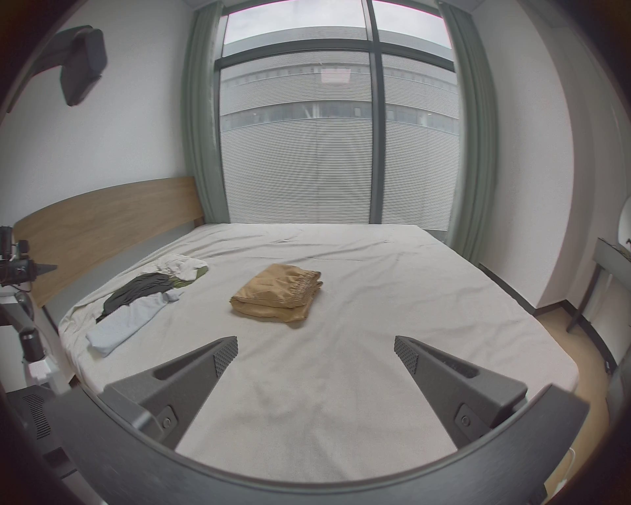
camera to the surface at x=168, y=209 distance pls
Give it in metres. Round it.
1.04
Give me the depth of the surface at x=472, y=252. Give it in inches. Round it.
48
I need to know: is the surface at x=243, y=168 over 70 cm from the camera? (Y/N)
Y
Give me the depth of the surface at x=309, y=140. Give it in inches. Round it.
50
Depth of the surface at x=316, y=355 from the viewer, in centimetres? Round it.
34
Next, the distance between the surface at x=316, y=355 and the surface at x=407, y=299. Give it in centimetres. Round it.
34
